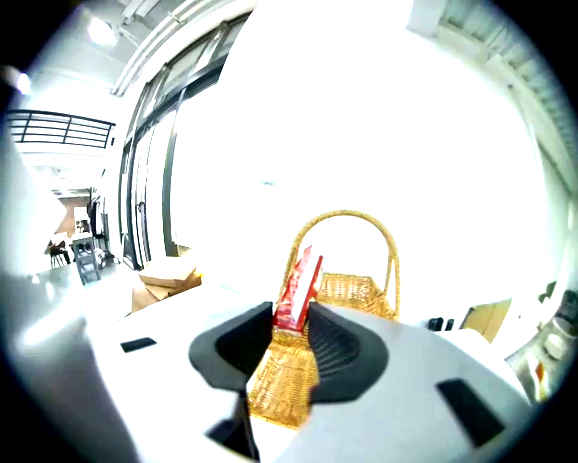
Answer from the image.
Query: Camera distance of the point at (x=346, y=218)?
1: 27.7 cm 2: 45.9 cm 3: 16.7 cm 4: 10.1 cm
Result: 2
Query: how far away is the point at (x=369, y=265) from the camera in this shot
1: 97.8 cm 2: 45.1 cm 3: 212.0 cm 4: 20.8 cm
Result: 2
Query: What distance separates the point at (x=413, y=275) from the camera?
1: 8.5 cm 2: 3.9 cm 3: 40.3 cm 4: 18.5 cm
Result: 3
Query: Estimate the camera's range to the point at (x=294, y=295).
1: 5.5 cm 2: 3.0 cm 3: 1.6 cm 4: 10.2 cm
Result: 4
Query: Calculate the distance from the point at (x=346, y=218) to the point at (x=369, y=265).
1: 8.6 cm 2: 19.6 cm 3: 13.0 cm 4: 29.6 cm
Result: 2
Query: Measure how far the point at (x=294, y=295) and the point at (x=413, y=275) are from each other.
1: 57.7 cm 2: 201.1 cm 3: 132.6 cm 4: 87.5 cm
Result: 1
